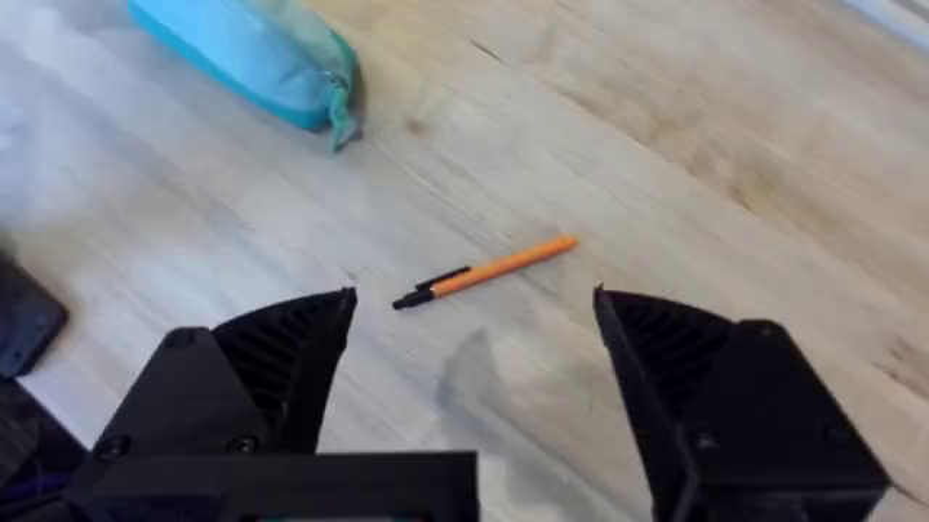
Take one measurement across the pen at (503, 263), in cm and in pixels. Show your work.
True size ≈ 14.5 cm
Edges: (392, 304), (575, 238)
Size in the image = √((575 - 392)² + (304 - 238)²) = 195 px
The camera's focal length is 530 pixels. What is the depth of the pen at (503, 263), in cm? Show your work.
Distance from the camera = focal length · true size / size in the image = 530 · 14.5 / 195 = 39.4 cm
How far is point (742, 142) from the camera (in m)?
0.392
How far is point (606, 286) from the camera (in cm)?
38.9
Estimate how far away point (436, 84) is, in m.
0.431
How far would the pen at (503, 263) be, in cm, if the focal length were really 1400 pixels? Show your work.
Distance from the camera = focal length · true size / size in the image = 1400 · 14.5 / 195 = 104.1 cm
